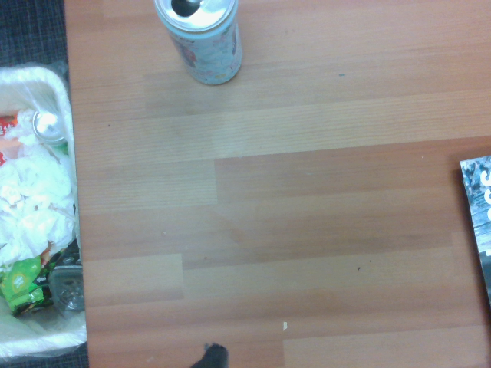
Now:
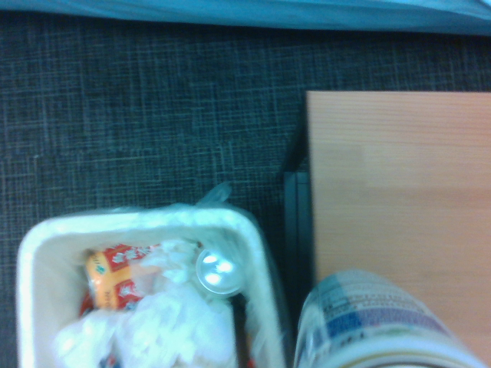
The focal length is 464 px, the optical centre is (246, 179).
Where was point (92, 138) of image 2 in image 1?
hidden
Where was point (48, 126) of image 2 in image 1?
out of view
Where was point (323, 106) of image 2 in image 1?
out of view
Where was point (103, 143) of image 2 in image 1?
hidden
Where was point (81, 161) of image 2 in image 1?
out of view
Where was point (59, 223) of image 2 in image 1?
out of view
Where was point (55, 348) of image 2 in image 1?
out of view
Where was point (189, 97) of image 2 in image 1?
hidden
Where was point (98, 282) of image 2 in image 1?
out of view
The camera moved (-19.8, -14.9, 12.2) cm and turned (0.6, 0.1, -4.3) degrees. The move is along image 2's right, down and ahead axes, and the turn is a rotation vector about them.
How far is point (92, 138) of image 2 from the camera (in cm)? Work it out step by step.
Same point in image 1: hidden, so can't triangulate
Depth ~ 81.3 cm
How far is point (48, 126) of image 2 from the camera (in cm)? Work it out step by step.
Same point in image 1: out of view, so can't triangulate
Depth ~ 81.5 cm
